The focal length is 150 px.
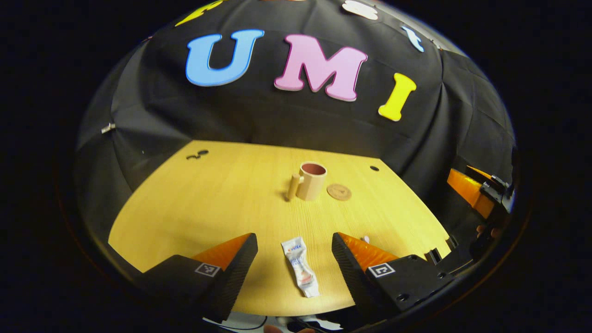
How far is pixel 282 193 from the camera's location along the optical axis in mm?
438

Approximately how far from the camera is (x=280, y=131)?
66.1 cm

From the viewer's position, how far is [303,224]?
0.341 metres

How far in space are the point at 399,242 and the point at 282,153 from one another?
2.008 feet

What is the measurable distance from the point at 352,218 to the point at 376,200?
0.532ft

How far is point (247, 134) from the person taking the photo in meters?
0.659

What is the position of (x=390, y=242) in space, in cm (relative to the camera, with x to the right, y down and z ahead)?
(26.2, 22.6, 29.4)

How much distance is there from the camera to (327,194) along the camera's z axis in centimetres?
46.6

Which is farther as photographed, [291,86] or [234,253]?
[291,86]

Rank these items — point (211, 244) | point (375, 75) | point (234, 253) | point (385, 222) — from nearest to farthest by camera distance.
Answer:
1. point (234, 253)
2. point (211, 244)
3. point (385, 222)
4. point (375, 75)

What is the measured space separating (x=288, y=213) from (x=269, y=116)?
1.537 ft

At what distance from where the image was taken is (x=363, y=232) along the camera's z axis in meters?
0.330

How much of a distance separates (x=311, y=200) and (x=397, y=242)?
0.983 feet

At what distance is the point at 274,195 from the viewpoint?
42.3 centimetres

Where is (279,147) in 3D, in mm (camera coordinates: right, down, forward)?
(-75, -127, 725)

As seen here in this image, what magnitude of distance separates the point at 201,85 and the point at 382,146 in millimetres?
974

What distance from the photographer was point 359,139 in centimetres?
70.2

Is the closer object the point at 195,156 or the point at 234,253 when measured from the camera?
the point at 234,253

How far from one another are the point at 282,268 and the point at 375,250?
215mm

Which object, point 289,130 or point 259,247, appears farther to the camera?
point 289,130

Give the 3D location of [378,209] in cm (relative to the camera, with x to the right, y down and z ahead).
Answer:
(28.0, 15.1, 42.1)

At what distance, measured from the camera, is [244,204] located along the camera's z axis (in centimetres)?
36.8

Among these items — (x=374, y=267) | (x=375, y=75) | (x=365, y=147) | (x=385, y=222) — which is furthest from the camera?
(x=365, y=147)
